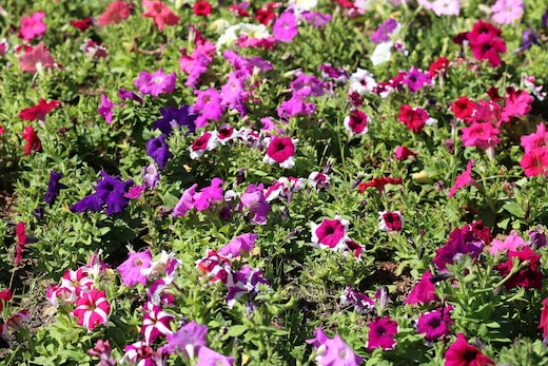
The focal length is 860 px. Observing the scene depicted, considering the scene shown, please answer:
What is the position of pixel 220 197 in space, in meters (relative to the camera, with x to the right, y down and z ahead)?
(-0.26, 0.07, 4.27)

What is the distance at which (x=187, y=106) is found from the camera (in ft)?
16.1

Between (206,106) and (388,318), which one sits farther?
(206,106)

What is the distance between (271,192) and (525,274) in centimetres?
134

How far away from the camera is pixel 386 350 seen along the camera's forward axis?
364 centimetres

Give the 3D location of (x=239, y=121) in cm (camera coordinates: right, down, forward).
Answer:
(-20, -35, 491)

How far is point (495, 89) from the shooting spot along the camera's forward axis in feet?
16.5

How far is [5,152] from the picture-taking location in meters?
4.95

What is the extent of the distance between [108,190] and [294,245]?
3.23 ft

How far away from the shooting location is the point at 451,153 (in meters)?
4.91

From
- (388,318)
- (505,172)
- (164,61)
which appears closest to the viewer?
(388,318)

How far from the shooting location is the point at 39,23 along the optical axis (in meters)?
5.88

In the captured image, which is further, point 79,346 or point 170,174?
point 170,174

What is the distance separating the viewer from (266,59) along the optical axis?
220 inches

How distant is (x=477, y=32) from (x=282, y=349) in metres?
2.71

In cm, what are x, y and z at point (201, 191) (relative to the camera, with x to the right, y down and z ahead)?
(-36, 4, 434)

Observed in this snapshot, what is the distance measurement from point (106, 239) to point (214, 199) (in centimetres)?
63

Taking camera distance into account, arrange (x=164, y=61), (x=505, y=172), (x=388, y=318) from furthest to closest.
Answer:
(x=164, y=61), (x=505, y=172), (x=388, y=318)

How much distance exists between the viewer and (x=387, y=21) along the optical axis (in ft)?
18.8

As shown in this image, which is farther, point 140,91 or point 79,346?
point 140,91

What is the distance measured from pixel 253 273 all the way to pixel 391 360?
27.9 inches

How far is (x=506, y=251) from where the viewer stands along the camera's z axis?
3934 millimetres

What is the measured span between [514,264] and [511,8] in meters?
2.79
